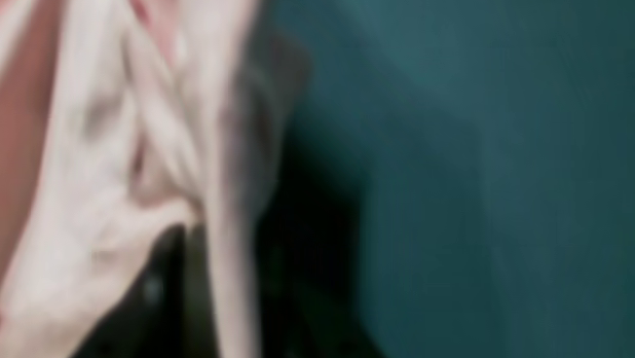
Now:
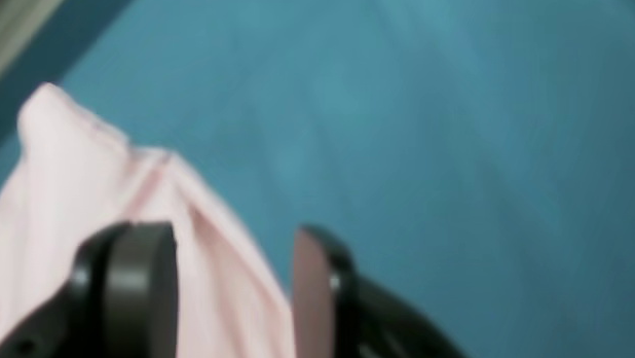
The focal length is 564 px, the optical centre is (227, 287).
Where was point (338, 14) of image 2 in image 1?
out of view
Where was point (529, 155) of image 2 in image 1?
out of view
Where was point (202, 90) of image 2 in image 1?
out of view
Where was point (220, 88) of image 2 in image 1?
out of view
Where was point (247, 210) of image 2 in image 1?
out of view
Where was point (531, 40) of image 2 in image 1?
out of view
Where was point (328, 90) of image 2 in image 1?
out of view
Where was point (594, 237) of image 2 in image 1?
out of view
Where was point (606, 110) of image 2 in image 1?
out of view
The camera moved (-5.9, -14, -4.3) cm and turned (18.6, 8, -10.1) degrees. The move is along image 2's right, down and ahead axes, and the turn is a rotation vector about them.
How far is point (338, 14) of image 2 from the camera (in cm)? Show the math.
In image 1: out of view, so can't triangulate
Depth ~ 28.8 cm
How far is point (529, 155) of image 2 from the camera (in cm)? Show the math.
In image 1: out of view, so can't triangulate
Depth ~ 20.9 cm
